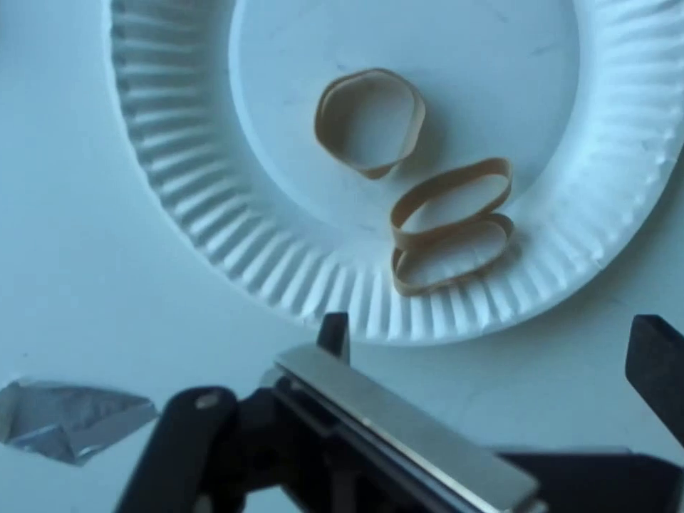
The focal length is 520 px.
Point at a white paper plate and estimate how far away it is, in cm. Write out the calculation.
Pixel: (556, 80)
Opposite edges: (146, 172), (670, 172)
Size in pixels = 670 - 146 = 524 px
True size ≈ 21.2 cm
Depth = focal length × true size / size in pixels = 520 × 21.2 / 524 = 21.0 cm
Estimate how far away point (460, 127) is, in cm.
21.7
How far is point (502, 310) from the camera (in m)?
0.230
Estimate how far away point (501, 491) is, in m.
0.073
